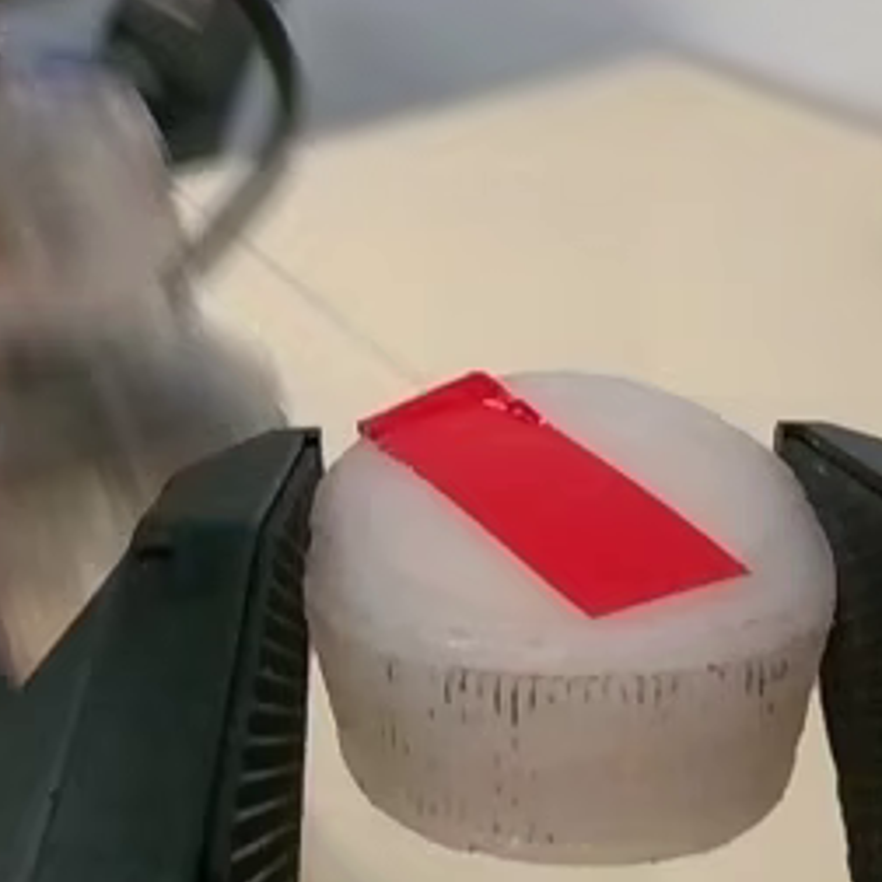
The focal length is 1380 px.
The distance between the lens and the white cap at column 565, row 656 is 8.0 centimetres.
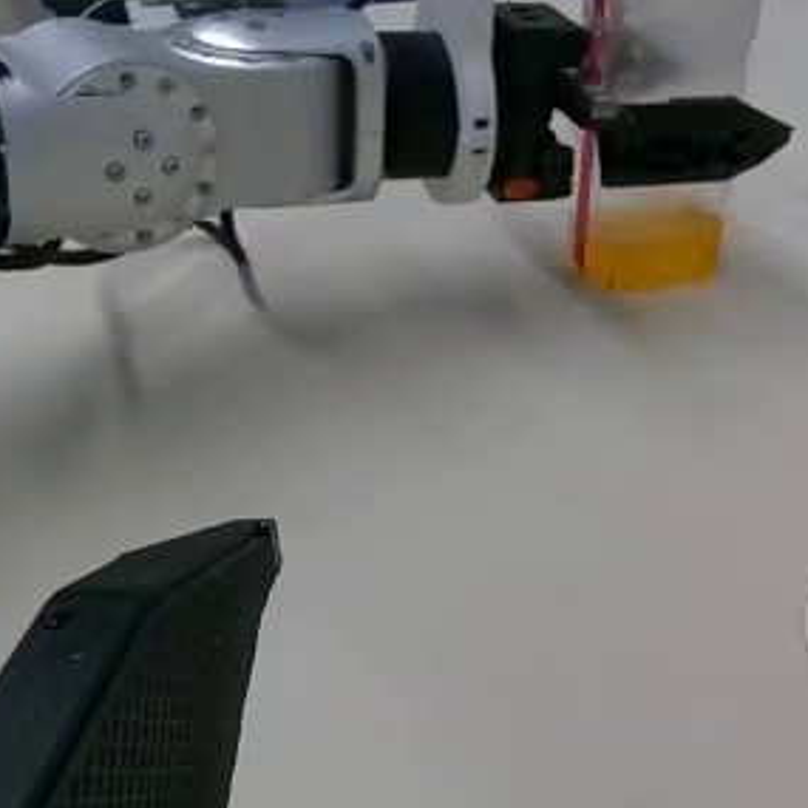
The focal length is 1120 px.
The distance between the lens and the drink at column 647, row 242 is 41.3 centimetres.
